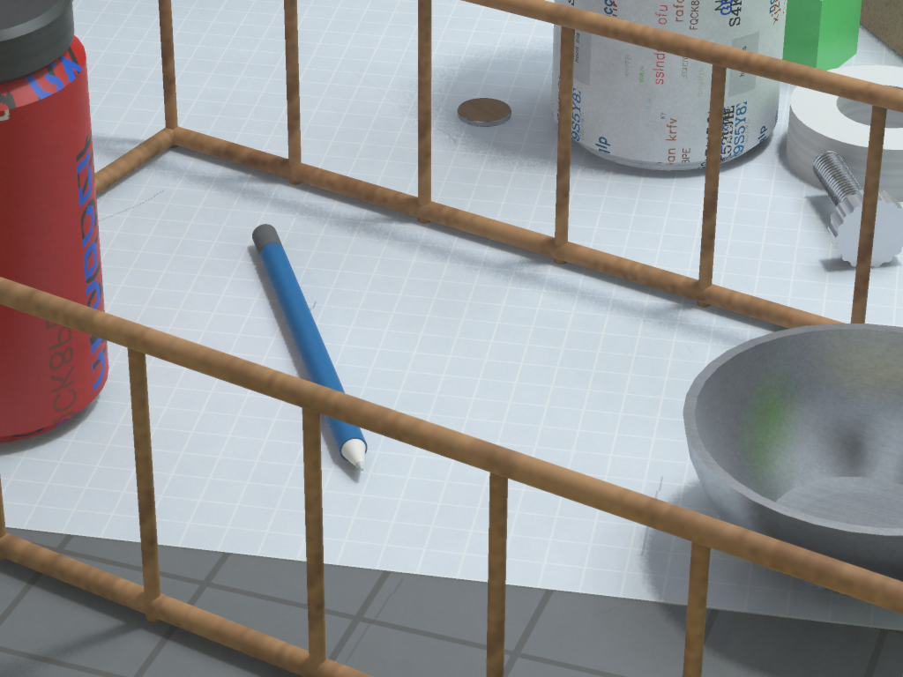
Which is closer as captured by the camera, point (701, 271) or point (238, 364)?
point (238, 364)

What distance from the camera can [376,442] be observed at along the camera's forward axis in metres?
0.733

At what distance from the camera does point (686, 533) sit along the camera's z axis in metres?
0.555

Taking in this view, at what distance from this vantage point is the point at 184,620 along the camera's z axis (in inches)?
25.79

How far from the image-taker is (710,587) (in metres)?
0.677

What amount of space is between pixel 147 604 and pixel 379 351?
14.1cm

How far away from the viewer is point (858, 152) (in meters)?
0.847

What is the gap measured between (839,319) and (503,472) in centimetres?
24.3

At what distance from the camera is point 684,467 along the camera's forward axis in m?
0.724

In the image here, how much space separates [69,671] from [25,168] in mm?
133

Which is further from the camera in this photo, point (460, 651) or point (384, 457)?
point (384, 457)

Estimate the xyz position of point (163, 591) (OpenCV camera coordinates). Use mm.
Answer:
(-74, 65, 675)

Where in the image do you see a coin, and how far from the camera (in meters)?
[484, 112], 0.903 meters

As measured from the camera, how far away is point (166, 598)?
2.166 ft

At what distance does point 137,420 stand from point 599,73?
27.7 cm

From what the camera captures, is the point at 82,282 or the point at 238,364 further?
the point at 82,282

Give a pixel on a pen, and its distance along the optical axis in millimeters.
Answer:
[306, 337], 766 millimeters

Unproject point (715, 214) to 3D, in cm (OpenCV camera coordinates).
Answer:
(7.8, -3.7, 78.1)

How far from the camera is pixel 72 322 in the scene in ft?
2.055
